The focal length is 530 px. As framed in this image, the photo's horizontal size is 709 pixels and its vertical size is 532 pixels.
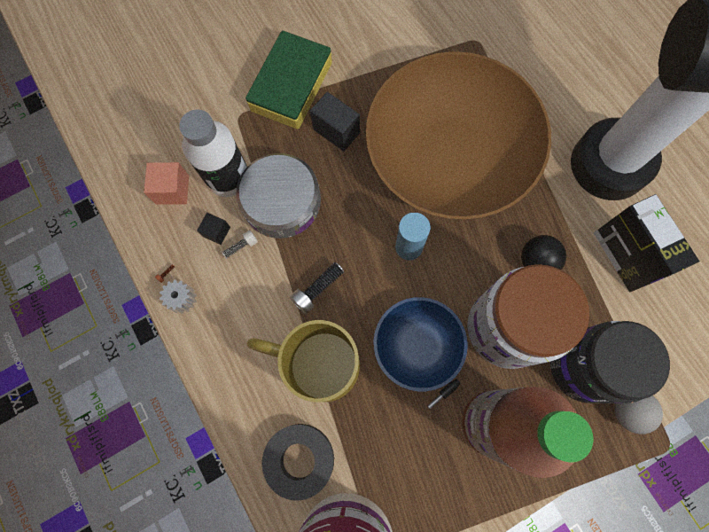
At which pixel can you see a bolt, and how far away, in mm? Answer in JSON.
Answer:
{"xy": [241, 244], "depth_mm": 551}

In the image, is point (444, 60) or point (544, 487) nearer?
point (544, 487)

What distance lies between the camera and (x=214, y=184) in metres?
0.544

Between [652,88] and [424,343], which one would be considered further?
[424,343]

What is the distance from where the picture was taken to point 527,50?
2.014 feet

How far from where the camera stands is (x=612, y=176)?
21.08 inches

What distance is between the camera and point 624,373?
426mm

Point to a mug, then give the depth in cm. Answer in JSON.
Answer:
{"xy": [315, 360], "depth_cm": 52.5}

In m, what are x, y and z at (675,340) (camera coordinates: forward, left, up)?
(0.528, -0.321, -0.075)

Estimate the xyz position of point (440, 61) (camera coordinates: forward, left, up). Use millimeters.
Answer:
(565, -91, 218)

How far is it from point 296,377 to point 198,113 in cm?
26.4

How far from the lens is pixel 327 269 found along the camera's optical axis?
0.535 metres

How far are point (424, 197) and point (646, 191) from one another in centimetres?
24.1

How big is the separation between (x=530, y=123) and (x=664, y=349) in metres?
0.261

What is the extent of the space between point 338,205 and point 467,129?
167mm

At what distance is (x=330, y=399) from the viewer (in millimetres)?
446

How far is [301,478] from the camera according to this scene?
49.6 centimetres

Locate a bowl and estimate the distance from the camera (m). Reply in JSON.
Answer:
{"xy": [458, 135], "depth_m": 0.583}

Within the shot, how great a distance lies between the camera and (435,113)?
1.934 ft

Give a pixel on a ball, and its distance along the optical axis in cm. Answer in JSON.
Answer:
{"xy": [640, 415], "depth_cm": 47.4}
